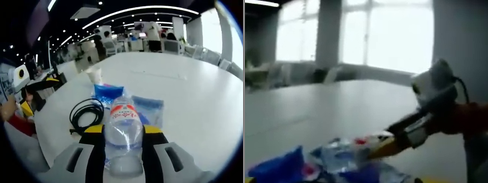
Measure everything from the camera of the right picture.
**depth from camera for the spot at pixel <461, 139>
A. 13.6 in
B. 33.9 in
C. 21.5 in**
C. 21.5 in

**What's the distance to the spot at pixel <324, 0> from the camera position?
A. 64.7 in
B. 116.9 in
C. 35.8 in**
B. 116.9 in

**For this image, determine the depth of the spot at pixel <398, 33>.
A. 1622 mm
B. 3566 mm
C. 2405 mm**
C. 2405 mm

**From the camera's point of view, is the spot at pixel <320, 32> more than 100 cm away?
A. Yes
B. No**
A. Yes

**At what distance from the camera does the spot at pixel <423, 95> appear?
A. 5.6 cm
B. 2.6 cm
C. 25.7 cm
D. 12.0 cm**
C. 25.7 cm

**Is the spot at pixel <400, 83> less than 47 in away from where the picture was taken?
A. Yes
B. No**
B. No

